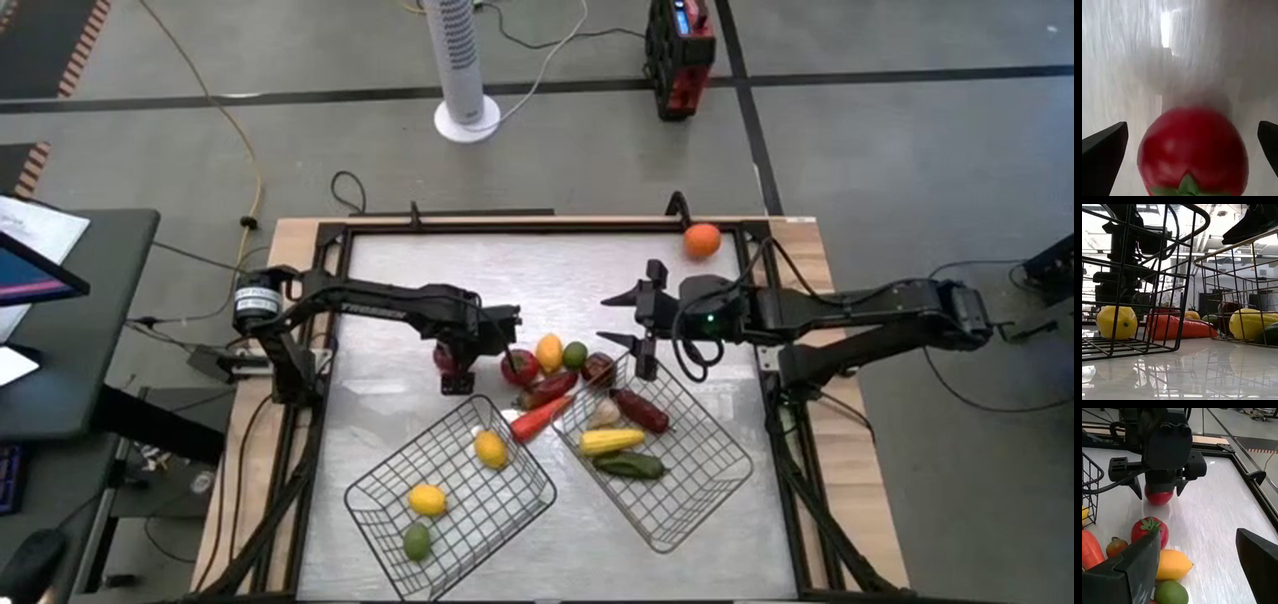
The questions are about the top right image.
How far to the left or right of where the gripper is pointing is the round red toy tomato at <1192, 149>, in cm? 0.2 cm to the left.
